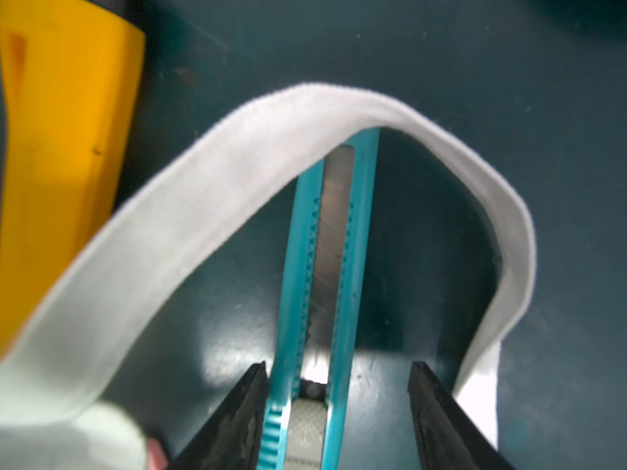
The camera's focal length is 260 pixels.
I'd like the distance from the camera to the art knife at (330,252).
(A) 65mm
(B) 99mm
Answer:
(B)
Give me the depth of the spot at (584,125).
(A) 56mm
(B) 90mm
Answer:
(B)
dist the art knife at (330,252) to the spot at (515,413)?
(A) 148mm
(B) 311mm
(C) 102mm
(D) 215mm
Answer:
(C)
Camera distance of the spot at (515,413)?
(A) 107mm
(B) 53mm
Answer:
(A)
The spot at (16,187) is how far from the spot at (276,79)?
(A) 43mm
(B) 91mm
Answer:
(B)
